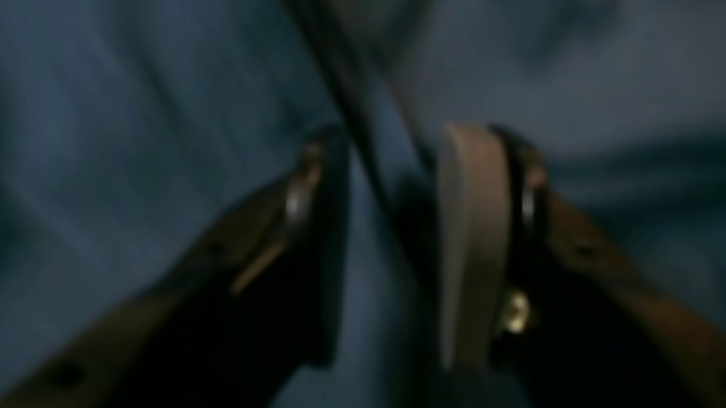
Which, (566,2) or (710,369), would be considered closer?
(710,369)

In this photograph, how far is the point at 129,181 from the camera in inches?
6.38

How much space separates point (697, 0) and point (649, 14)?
0.054 feet

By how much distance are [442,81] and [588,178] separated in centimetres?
5.0

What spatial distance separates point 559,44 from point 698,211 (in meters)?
0.063

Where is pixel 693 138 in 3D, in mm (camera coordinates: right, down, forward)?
(93, -19, 154)

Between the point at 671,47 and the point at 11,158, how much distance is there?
0.190m

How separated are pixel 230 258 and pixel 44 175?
4.05 inches

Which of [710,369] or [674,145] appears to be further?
[674,145]

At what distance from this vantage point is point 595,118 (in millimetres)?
159

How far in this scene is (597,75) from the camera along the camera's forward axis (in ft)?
0.536

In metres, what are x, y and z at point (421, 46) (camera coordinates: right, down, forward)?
(0.017, -0.046, 0.167)

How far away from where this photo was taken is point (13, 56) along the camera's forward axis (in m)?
0.160

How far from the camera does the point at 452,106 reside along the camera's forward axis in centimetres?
16.4

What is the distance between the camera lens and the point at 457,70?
16.6 centimetres

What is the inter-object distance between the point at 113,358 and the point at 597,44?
0.156 metres

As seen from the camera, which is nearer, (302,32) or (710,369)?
(710,369)

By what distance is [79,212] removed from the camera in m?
0.161

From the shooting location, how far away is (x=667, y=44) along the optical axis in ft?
0.541

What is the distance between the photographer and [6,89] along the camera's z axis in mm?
160

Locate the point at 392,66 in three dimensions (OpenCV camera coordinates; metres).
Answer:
(0.009, -0.040, 0.166)
